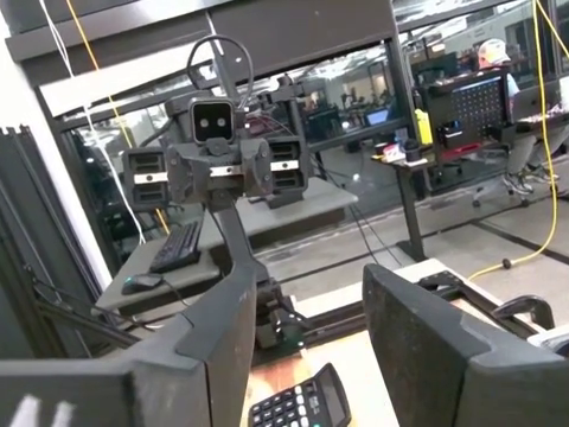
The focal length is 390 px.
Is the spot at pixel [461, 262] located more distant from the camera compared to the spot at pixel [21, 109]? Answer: No
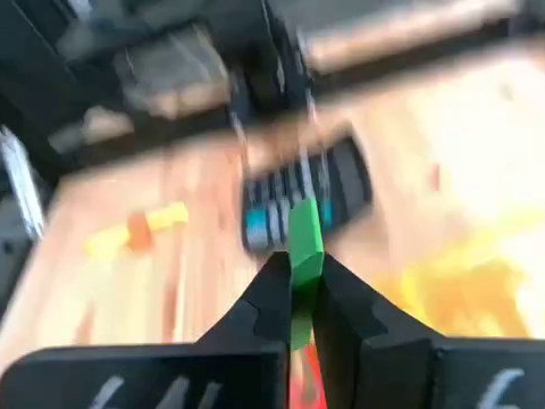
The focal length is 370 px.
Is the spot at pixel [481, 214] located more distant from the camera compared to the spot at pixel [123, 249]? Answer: No
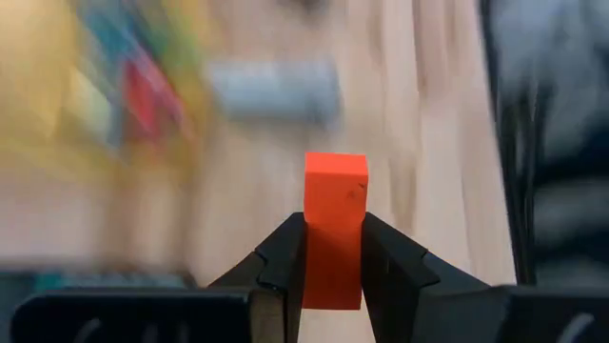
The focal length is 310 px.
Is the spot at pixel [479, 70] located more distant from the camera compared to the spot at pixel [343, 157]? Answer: Yes
